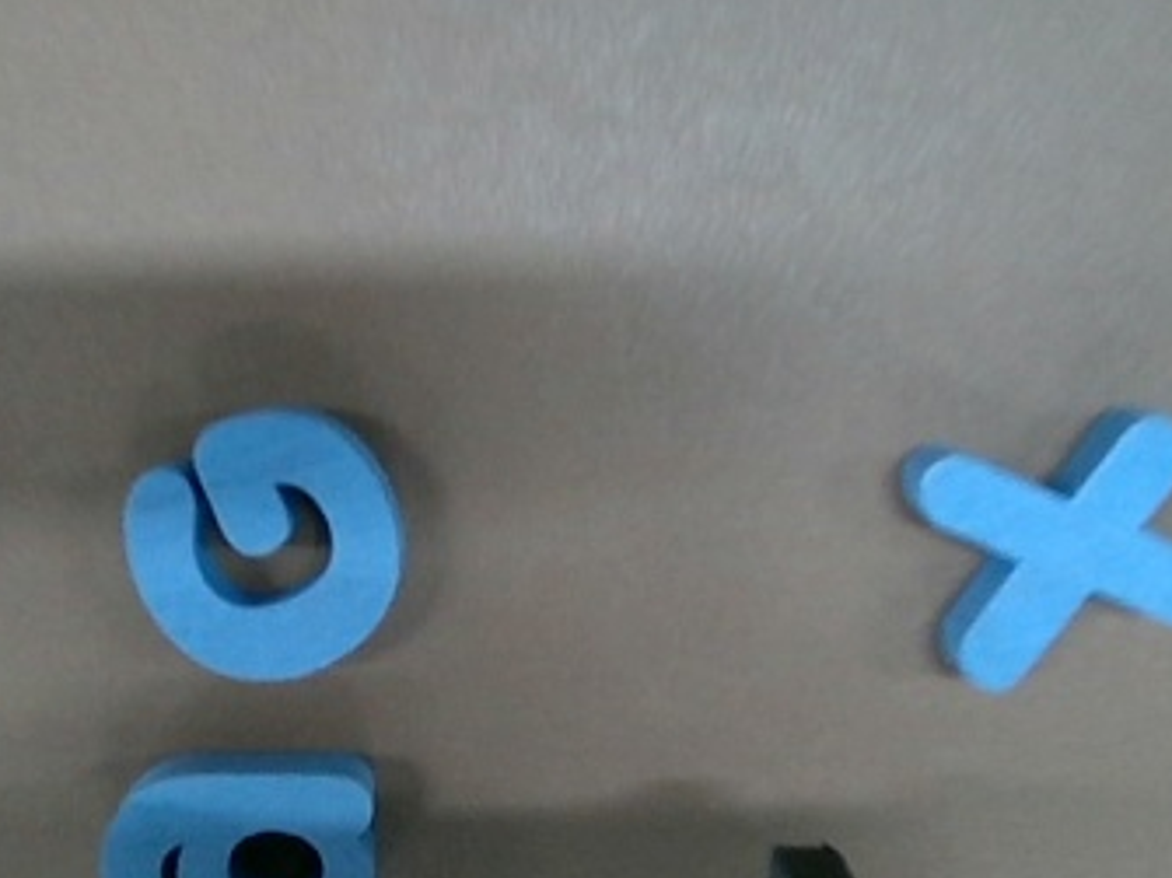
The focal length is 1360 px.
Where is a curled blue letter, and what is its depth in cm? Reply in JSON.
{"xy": [239, 848], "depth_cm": 16.5}
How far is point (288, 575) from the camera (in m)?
0.163
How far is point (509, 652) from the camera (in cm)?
16.4
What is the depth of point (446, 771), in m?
0.166
